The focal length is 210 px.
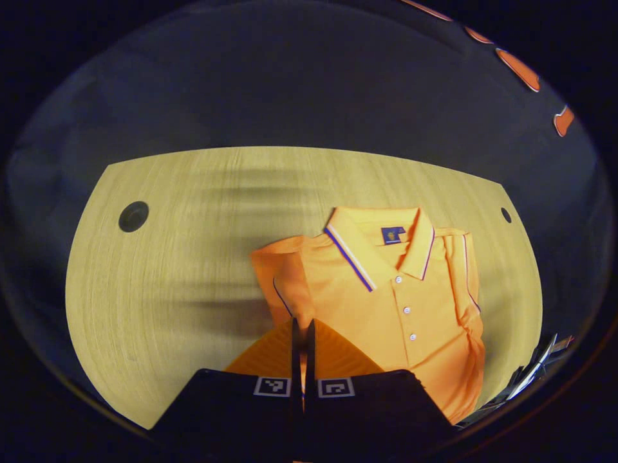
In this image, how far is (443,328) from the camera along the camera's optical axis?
0.739ft

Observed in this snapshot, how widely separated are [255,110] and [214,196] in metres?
0.156

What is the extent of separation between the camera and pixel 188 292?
7.92 inches

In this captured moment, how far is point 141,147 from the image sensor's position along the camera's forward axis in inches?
10.02

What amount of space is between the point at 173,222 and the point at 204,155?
0.150m

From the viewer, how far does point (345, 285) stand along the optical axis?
0.811 feet

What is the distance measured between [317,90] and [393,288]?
0.325 m

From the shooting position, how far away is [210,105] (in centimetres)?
21.7

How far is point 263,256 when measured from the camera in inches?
9.24

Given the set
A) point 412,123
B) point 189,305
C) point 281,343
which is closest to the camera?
point 281,343

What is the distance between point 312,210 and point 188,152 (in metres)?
0.258

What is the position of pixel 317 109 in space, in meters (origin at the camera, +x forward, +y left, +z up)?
(0.256, -0.013, 0.206)

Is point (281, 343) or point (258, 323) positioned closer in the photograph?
point (281, 343)

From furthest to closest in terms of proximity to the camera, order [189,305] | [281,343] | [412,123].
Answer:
[412,123]
[189,305]
[281,343]

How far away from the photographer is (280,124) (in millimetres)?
279

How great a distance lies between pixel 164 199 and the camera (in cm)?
25.1

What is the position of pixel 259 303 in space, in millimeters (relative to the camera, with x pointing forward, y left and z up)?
(214, 55, -92)

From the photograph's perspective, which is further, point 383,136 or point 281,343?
point 383,136

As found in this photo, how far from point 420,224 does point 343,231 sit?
0.132 meters

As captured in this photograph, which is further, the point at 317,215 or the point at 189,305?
the point at 317,215

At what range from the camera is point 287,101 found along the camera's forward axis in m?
0.235

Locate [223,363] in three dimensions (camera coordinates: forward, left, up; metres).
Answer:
(0.172, 0.096, -0.169)

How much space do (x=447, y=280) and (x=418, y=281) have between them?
0.063 m
